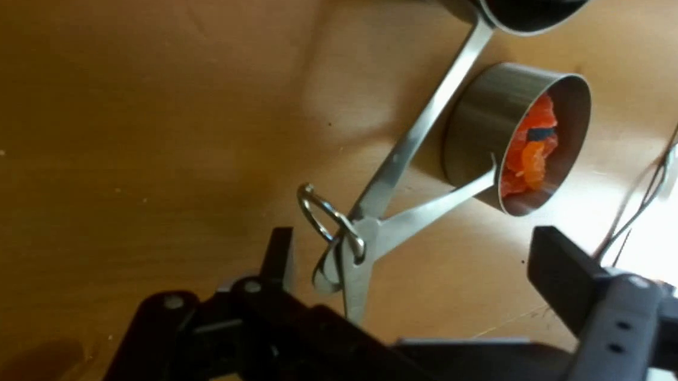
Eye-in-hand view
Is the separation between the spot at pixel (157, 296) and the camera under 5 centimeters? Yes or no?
No.
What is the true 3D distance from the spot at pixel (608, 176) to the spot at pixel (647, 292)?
Approximately 286 millimeters.
